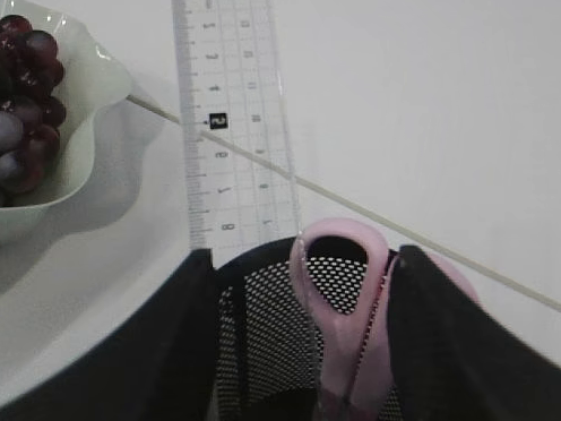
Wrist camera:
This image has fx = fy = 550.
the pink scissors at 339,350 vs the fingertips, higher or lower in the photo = Lower
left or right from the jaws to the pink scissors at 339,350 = Right
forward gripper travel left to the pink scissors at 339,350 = 19mm
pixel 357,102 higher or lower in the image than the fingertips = Higher
